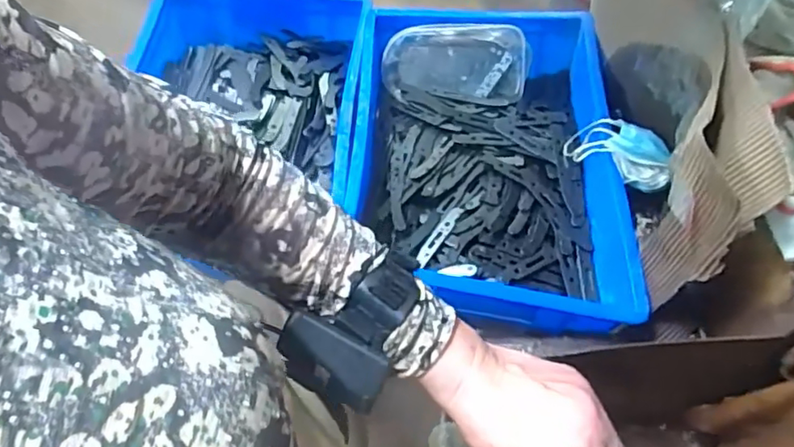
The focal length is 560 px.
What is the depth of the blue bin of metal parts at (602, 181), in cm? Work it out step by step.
Edges: (526, 11), (526, 331)
Actual size ≈ 39.8 cm
Apparent size = 331 - 11 = 320 px
Depth = focal length × actual size / apparent size = 560 × 39.8 / 320 = 69.7 cm
